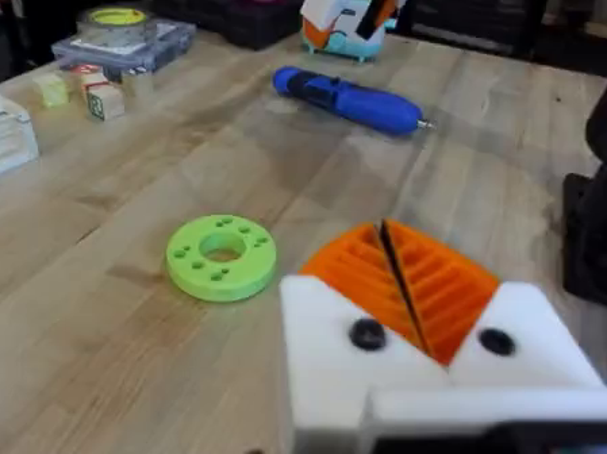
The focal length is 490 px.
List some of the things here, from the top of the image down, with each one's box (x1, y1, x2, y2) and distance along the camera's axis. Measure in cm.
tape roll: [78, 5, 155, 47]; 68.5 cm
blue electric screwdriver: [273, 66, 431, 136]; 58.4 cm
wooden block: [123, 68, 154, 104]; 64.0 cm
wooden block: [34, 73, 69, 108]; 60.4 cm
wooden block: [88, 85, 124, 120]; 58.2 cm
green plastic ring: [166, 215, 277, 303]; 40.9 cm

